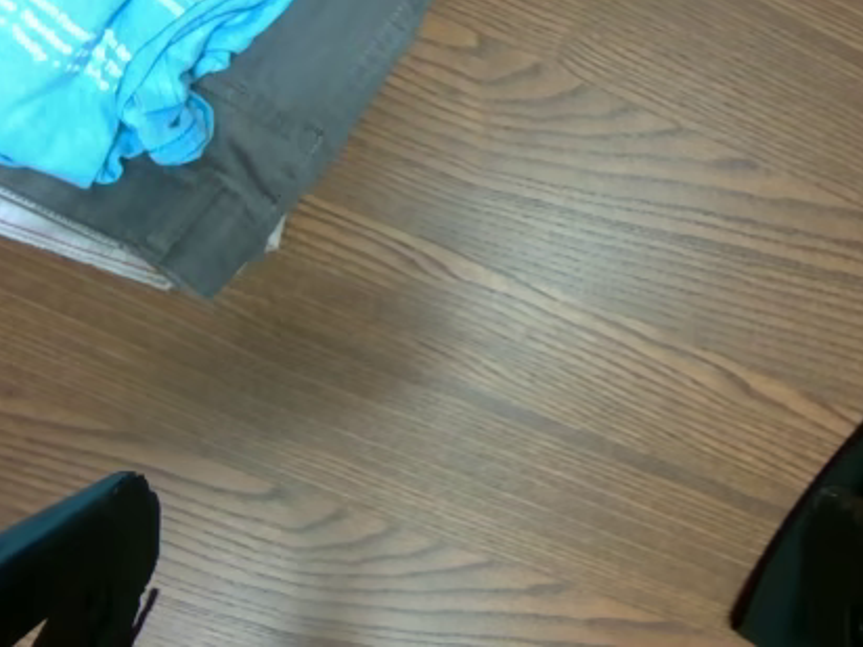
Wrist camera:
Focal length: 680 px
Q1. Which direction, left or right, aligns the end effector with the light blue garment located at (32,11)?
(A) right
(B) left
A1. (B) left

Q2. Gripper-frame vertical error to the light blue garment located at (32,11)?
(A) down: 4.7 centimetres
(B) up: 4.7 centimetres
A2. (B) up: 4.7 centimetres

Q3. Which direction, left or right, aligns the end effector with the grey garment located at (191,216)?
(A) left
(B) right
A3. (A) left

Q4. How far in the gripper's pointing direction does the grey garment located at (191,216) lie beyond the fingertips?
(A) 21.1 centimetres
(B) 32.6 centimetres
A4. (A) 21.1 centimetres

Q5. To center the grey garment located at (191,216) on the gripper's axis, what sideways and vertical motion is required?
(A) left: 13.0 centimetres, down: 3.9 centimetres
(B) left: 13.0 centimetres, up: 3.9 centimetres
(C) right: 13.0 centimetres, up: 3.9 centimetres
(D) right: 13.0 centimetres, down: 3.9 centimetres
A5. (A) left: 13.0 centimetres, down: 3.9 centimetres

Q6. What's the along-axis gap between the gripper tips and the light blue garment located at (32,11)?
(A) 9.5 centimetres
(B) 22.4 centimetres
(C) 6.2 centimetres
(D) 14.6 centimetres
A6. (B) 22.4 centimetres

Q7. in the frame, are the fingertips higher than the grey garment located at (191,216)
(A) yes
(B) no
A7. (B) no

